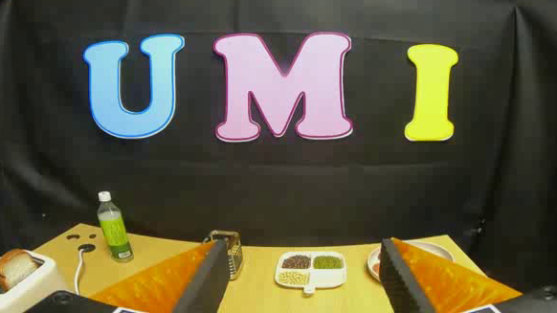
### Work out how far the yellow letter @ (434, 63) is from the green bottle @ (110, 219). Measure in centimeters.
about 98.6 cm

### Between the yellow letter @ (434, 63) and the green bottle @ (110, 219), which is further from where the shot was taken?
the yellow letter

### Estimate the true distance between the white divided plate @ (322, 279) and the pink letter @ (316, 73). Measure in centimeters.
about 57.7 cm

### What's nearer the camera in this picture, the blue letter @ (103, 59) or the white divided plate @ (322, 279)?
the white divided plate

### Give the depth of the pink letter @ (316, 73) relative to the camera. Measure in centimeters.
about 81.2 cm

